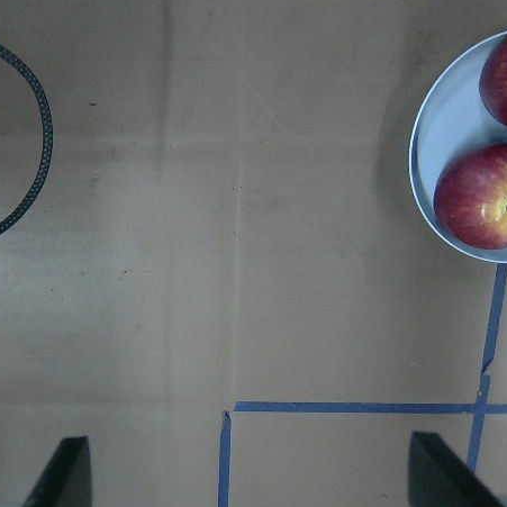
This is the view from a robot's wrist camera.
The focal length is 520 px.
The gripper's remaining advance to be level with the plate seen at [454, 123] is 27.6 cm.
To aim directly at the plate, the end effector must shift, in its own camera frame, up.
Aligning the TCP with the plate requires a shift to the right.
